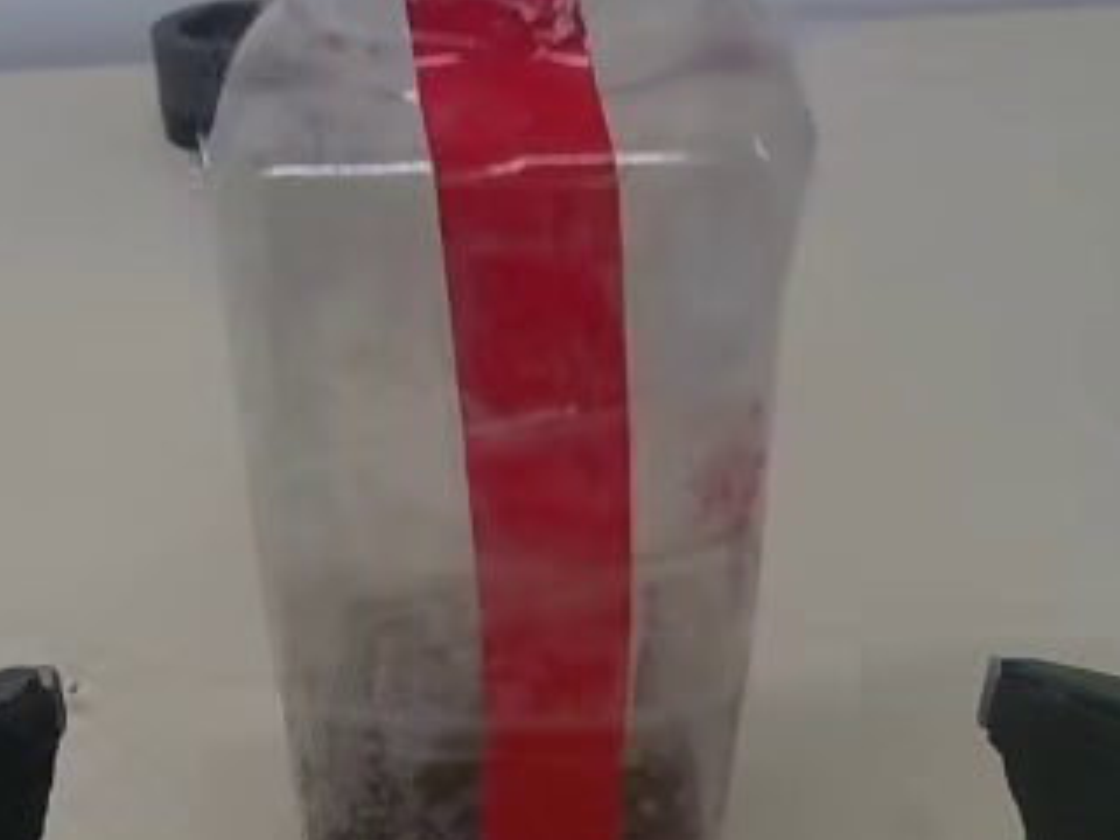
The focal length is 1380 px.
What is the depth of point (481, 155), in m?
0.095
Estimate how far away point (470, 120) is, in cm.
9.6
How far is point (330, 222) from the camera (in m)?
0.099
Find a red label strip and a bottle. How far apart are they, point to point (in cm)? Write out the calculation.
Red label strip: pixel (502, 54), depth ≈ 9.7 cm
Bottle: pixel (509, 159), depth ≈ 9.4 cm
Difference across the image ≈ 0.8 cm
Depth difference = 9.7 - 9.4 = 0.3 cm
Distance = √(difference across the image² + depth difference²) = √(0.8² + 0.3²) = 0.9 cm
